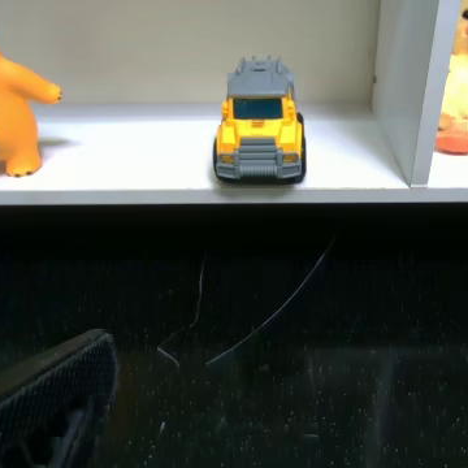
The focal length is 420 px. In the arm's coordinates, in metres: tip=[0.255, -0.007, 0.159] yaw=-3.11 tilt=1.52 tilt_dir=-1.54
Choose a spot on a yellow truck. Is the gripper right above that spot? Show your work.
Yellow truck: pixel (259, 155)
Where the gripper would land: below the image
Offset right in the image ≈ -0.036 m
Offset up in the image ≈ 0.189 m
Image right, in the arm's axes = (cos(yaw), sin(yaw)) = (cos(-3.11), sin(-3.11)) = (-1.000, -0.032)
Image up, in the arm's axes = (-sin(yaw), cos(yaw)) = (0.032, -1.000)
Move = offset right × image right + offset up × image up = -0.036 × (-1.000, -0.032) + 0.189 × (0.032, -1.000) = (0.042, -0.188) m
New position = tip + move = (0.255, -0.007) + (0.042, -0.188) = (0.297, -0.195) m
Length of the move = √(0.042² + (-0.188)²) = 0.193 m
Lined up (within 0.02 m)? 0.193 ≥ 0.02, so no
